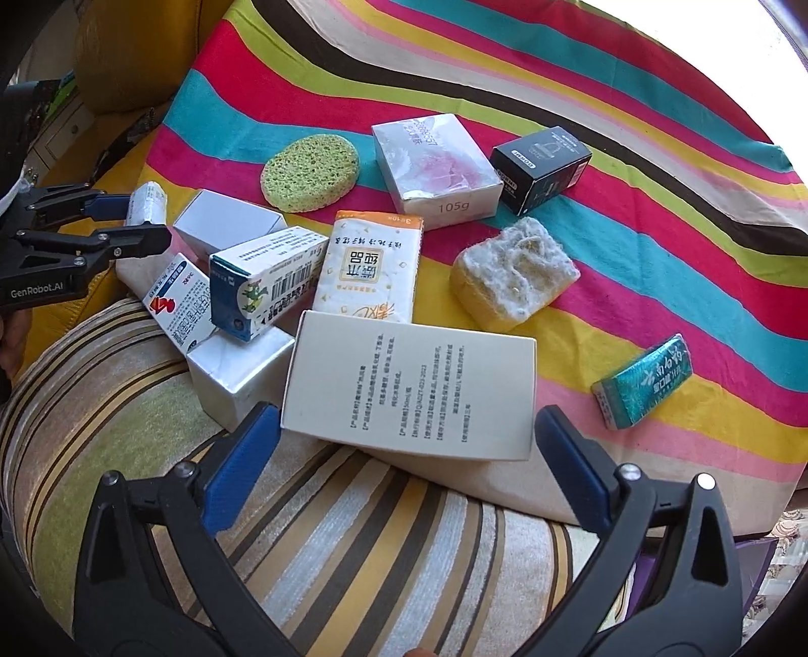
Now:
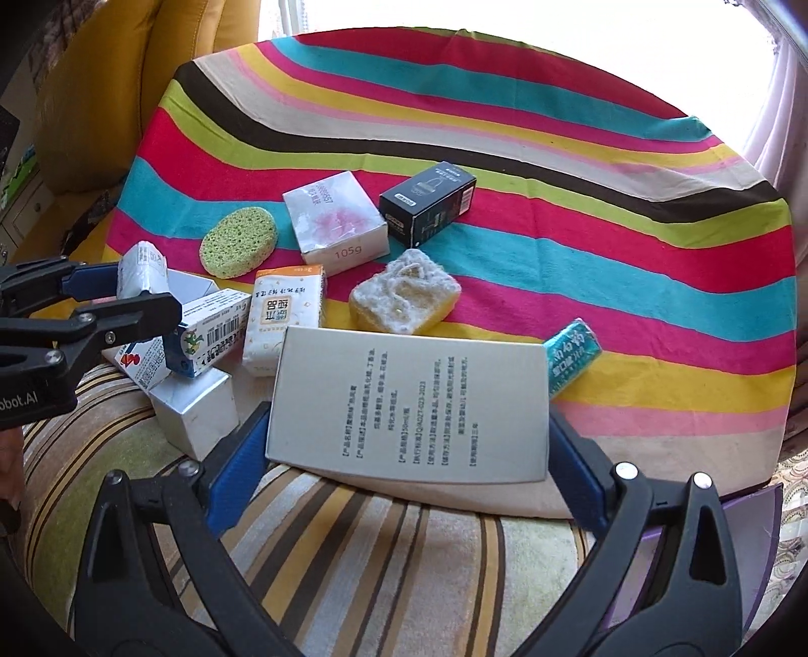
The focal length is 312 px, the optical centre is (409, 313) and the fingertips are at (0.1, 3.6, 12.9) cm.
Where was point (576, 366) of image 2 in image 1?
[672, 385]
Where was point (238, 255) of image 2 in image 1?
[310, 187]
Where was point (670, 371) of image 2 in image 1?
[730, 402]
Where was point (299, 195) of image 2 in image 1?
[393, 130]
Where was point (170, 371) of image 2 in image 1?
[216, 327]
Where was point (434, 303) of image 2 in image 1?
[551, 287]
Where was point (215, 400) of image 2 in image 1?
[274, 372]
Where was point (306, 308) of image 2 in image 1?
[401, 269]
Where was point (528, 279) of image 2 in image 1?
[629, 276]
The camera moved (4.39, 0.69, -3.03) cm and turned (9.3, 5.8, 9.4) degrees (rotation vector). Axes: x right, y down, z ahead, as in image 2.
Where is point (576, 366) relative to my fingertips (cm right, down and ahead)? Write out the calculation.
Match in image 1: (672, 385)
Lens distortion: too large to triangulate
Depth ≈ 17.0 cm
Right of the camera ≈ 10.3 cm
Down from the camera ≈ 3.2 cm
From the fingertips = (right, down, depth) - fingertips = (10.3, 3.2, 17.0) - (0.1, 3.6, 12.9) = (10.2, -0.4, 4.1) cm
Between the fingers? no
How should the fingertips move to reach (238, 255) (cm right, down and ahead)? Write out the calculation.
Match in image 1: (310, 187)
Lens distortion: too large to triangulate
Depth ≈ 23.0 cm
Right of the camera ≈ -14.4 cm
Down from the camera ≈ -4.9 cm
From the fingertips = (right, down, depth) - fingertips = (-14.4, -4.9, 23.0) - (0.1, 3.6, 12.9) = (-14.5, -8.5, 10.1) cm
Between the fingers? no
